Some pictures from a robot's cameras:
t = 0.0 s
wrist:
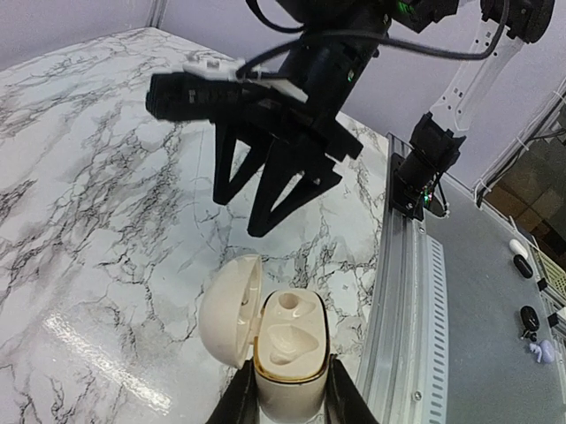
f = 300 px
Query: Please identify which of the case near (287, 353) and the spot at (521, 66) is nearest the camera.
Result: The case near (287, 353)
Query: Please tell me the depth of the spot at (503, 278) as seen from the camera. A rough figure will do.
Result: Around 486 mm
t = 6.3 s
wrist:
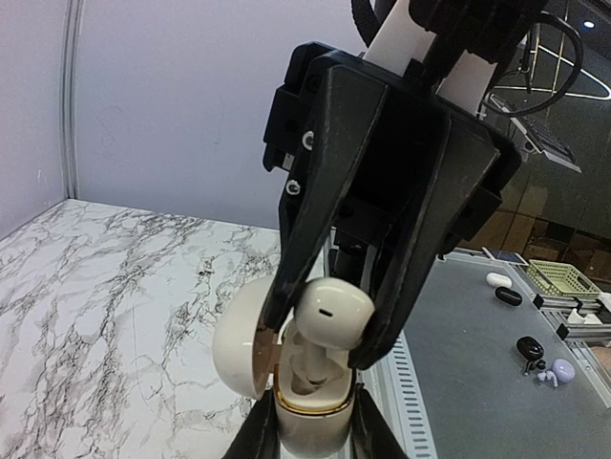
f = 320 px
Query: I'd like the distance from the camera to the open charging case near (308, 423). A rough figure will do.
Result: Around 71 mm
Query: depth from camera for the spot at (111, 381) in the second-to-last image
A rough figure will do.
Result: Around 168 mm
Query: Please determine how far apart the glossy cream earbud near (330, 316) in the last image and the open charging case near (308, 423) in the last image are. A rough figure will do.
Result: Around 31 mm
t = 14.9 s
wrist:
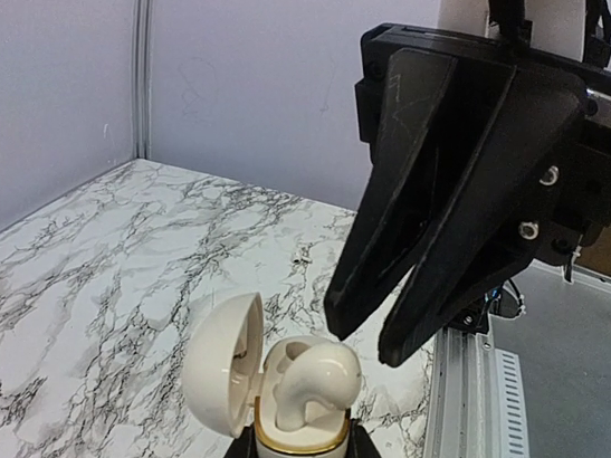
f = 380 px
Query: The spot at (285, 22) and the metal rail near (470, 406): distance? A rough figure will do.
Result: Around 706 mm
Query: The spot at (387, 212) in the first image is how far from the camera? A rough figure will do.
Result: Around 452 mm
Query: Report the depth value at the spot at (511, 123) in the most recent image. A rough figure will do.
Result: Around 78 mm
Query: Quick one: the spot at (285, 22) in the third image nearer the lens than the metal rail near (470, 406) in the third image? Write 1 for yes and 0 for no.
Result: 0
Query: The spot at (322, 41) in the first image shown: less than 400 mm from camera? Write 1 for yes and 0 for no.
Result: 1
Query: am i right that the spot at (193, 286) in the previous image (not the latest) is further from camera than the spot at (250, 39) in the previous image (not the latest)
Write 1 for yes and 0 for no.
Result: 0
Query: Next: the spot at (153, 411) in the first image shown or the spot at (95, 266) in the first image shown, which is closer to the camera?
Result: The spot at (153, 411) in the first image shown
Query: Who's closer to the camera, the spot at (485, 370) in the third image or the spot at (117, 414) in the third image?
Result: The spot at (117, 414) in the third image
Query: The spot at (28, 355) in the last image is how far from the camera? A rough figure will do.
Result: Around 326 mm
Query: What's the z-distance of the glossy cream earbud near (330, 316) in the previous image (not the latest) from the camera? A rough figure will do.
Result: Around 66 mm
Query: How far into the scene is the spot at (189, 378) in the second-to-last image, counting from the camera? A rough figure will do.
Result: Around 340 mm
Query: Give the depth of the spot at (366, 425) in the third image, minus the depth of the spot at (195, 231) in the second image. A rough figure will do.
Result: -340 mm
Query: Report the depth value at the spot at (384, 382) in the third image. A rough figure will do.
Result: Around 382 mm
